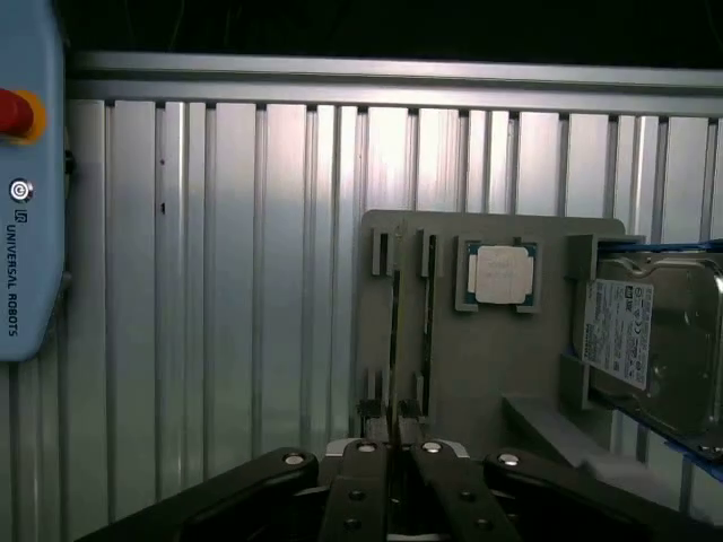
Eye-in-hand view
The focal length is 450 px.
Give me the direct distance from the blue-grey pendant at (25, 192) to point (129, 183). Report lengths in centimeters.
7
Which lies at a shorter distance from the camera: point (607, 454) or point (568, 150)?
point (607, 454)
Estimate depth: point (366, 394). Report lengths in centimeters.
35
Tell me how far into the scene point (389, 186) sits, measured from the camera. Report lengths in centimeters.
35
